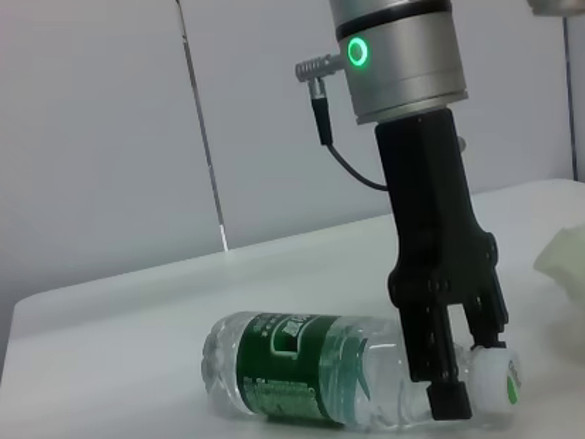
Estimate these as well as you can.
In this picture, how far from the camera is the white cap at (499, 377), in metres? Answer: Approximately 0.417 metres
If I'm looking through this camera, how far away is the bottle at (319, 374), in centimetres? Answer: Approximately 44.9 centimetres
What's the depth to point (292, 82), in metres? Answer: Approximately 0.880 metres
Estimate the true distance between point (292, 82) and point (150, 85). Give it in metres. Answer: Approximately 0.142 metres
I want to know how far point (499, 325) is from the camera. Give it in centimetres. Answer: Approximately 42.7 centimetres
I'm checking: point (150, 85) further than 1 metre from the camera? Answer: No
